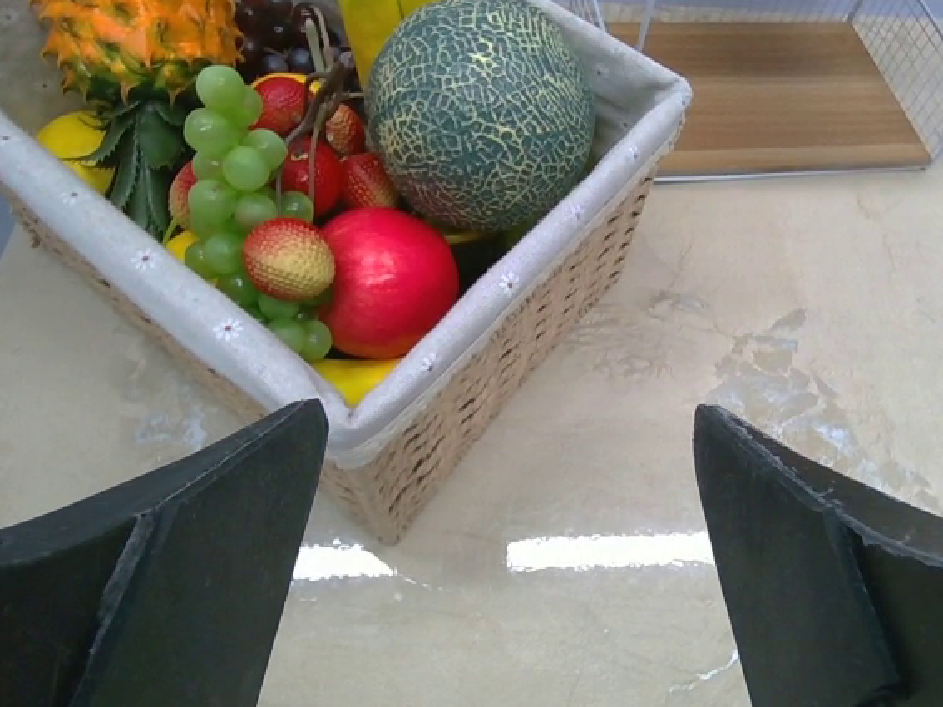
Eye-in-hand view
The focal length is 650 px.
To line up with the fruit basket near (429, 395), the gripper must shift left.
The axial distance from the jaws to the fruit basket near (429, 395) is 0.07 m.
